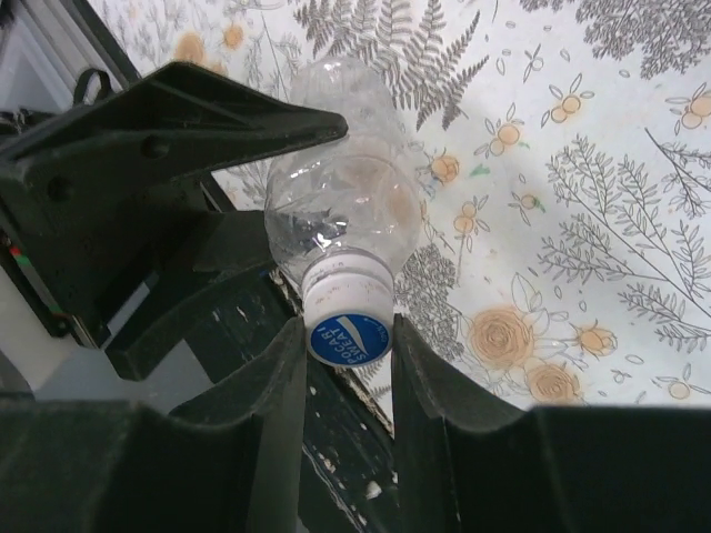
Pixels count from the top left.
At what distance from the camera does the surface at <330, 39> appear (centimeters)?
31.9 cm
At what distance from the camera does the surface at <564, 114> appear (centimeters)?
24.9 cm
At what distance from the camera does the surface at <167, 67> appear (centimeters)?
18.1 cm
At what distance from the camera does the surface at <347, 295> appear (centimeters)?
12.9 cm
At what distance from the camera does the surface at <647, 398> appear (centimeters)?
24.4 cm
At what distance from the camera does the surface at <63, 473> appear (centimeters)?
3.1 cm
